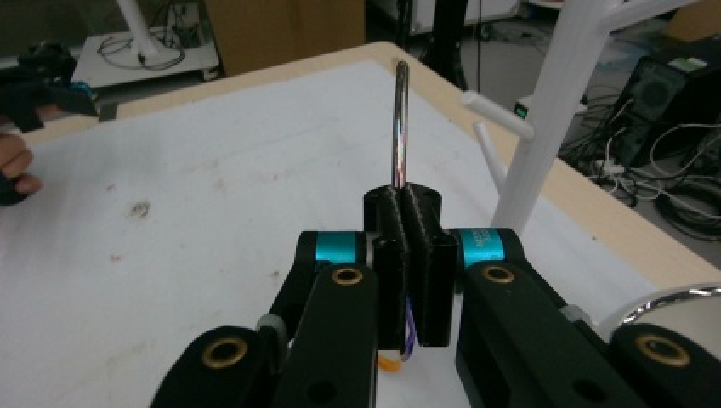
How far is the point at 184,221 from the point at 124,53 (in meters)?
1.965

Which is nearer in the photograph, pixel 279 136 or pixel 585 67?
pixel 585 67

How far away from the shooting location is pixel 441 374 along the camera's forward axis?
0.749ft

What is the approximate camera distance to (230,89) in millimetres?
514

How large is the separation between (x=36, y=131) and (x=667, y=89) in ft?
5.127

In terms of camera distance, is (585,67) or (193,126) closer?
(585,67)

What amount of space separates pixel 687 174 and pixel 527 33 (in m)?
1.360

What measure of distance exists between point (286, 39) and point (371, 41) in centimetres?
44.0

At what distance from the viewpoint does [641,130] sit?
1264 mm

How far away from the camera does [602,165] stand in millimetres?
1357

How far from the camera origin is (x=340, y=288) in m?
0.066

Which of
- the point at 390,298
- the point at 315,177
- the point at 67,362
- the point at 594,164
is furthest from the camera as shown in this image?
the point at 594,164

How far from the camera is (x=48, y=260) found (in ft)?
0.982

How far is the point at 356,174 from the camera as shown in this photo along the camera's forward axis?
14.29 inches

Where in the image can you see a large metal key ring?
(400, 119)

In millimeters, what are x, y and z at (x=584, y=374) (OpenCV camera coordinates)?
(28, 22, 46)

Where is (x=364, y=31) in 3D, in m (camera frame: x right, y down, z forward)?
(0.023, -0.828, 1.773)

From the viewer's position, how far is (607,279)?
27.0 cm
